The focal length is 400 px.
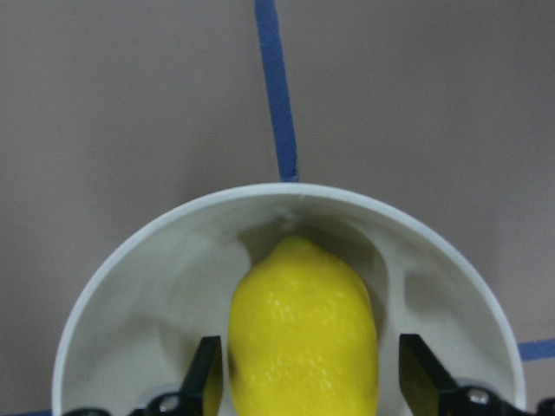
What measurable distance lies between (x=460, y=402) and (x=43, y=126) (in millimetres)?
204

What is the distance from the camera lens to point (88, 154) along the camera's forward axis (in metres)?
0.194

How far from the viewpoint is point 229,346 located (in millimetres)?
151

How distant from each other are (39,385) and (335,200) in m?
0.189

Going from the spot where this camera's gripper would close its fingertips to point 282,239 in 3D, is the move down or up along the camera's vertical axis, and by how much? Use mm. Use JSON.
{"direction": "up", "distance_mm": 43}

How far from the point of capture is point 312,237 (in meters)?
0.187

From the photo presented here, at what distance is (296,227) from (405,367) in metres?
0.074

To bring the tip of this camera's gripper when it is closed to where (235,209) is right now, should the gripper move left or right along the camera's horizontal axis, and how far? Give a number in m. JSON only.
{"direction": "left", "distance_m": 0.031}

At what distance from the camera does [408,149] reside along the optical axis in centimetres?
18.8

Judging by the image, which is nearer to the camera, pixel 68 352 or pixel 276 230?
pixel 68 352

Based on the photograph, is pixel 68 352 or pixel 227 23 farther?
pixel 227 23

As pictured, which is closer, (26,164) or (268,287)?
(268,287)

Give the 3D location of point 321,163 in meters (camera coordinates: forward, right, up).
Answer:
(0.190, 0.020, 0.021)

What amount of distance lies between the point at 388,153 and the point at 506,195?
59mm

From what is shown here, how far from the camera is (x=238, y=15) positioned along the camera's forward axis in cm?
18.4

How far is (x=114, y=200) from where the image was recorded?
0.196 m

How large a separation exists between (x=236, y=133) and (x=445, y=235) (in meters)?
0.110

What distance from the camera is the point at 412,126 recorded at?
0.186m

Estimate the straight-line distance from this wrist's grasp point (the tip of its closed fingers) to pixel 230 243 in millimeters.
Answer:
61

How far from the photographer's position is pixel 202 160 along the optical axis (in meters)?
0.192

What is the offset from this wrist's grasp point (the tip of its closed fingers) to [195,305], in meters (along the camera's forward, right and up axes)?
(0.034, -0.052, 0.011)

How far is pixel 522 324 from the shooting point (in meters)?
0.195

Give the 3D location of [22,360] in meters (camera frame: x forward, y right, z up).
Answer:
(0.208, -0.133, -0.079)

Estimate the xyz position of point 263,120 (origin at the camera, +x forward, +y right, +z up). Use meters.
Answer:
(0.189, -0.008, 0.041)

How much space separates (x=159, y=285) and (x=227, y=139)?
0.073 meters
